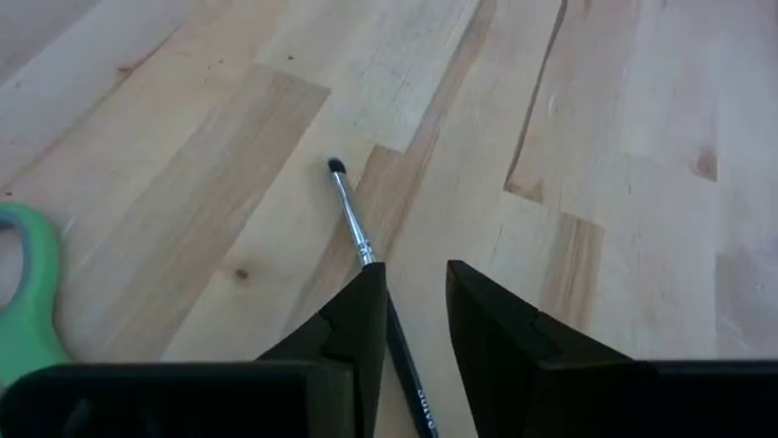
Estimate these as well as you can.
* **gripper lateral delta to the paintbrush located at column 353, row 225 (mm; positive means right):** -23
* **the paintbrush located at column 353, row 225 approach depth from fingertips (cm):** 4.4
